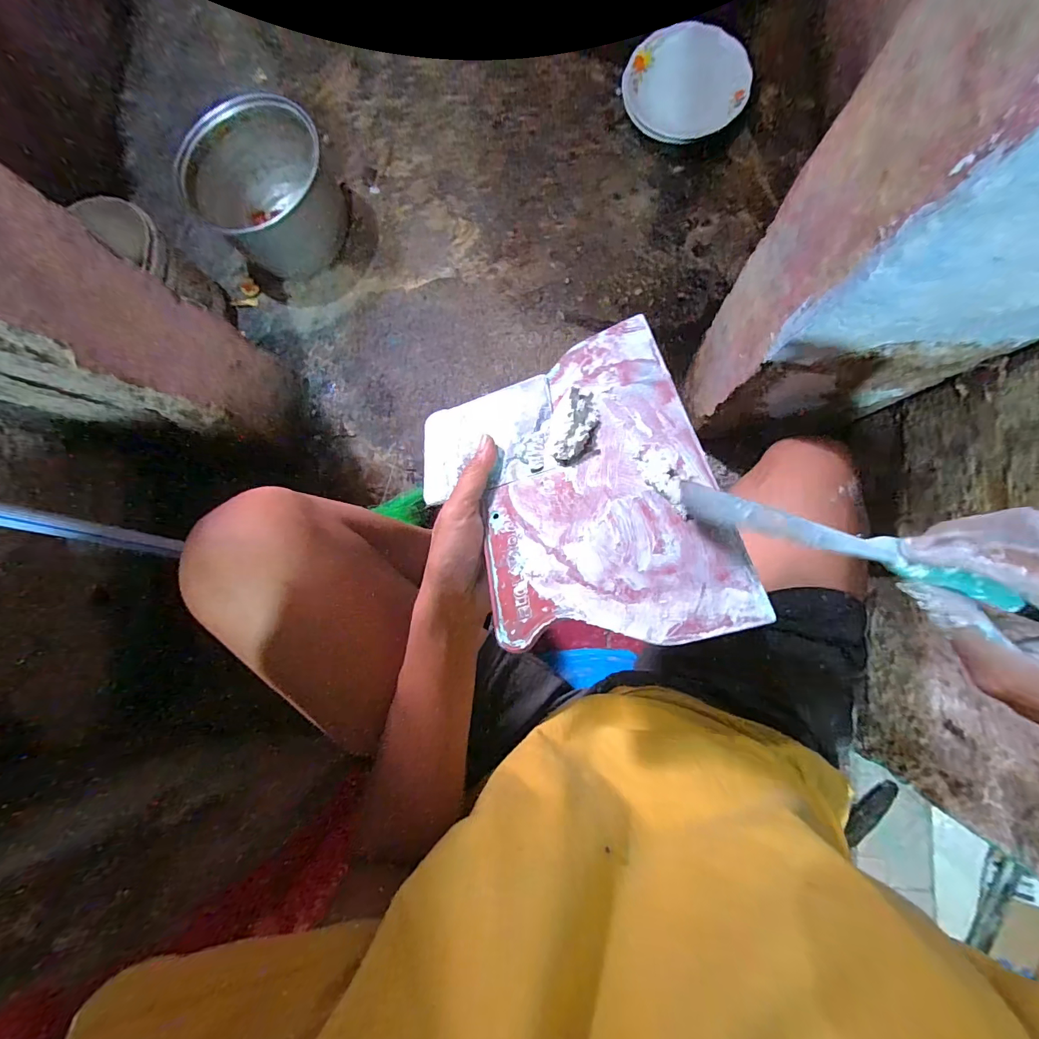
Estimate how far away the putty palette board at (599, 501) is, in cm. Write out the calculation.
Edges: (581, 341), (711, 637)
True size across the view ≈ 20.2 cm
Size in pixels = √((711 − 581)² + (637 − 341)²) = 323 px
Focal length ≈ 440 px
Depth = focal length × true size / size in pixels = 440 × 20.2 / 323 = 27.5 cm
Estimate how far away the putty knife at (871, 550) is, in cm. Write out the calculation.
Edges: (680, 496), (1029, 599)
True size across the view ≈ 17.9 cm
Size in pixels = √((1029 − 680)² + (599 − 496)²) = 364 px
Depth = focal length × true size / size in pixels = 440 × 17.9 / 364 = 21.6 cm
